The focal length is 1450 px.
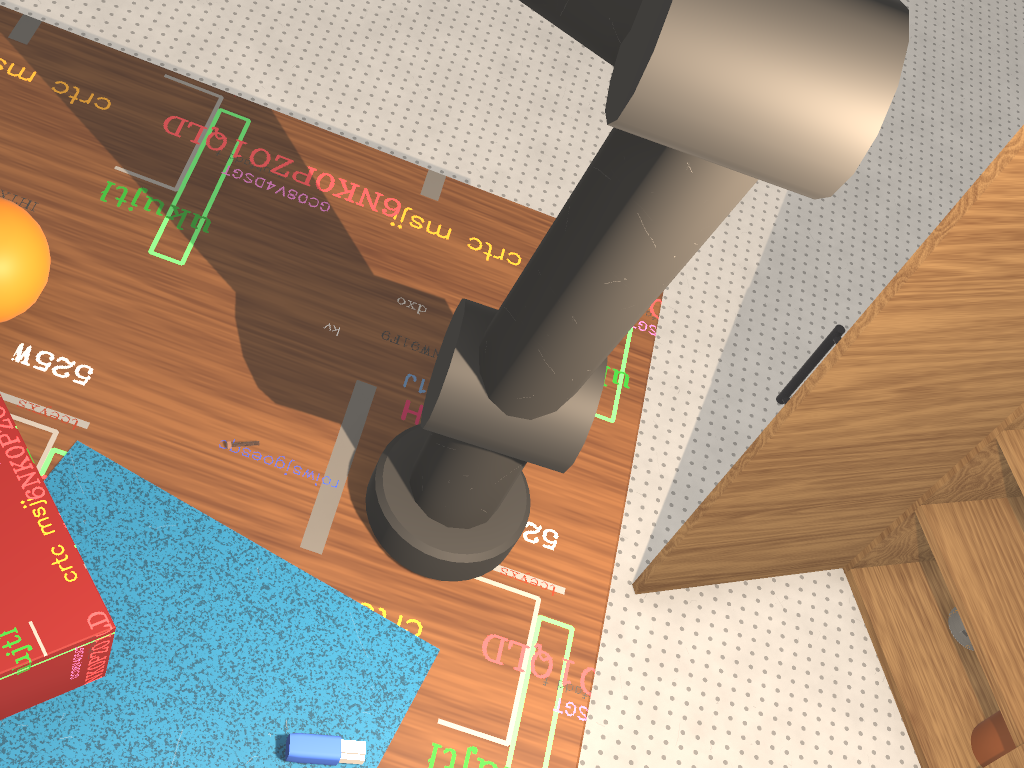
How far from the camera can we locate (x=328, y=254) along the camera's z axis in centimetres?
106.1

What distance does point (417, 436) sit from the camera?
37.55 inches

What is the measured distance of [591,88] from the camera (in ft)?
7.62

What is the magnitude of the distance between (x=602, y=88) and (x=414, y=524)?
1.54 meters

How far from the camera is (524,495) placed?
95.4 centimetres

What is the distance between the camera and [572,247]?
25.89 inches

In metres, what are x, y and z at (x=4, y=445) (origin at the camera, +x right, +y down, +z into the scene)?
(-0.288, 0.035, 0.819)

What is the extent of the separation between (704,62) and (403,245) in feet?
1.97

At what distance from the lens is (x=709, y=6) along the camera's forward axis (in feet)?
1.65

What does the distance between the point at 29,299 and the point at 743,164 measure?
1.782ft

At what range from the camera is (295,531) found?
3.040 ft

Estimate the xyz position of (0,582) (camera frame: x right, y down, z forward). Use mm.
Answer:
(-274, 106, 775)

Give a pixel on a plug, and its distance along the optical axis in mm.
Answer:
[323,749], 837 mm

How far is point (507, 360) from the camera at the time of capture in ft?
2.51

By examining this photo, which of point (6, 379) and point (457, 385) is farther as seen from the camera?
point (6, 379)

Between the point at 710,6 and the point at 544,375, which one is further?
the point at 544,375

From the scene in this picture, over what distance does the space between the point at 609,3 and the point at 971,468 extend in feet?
4.19
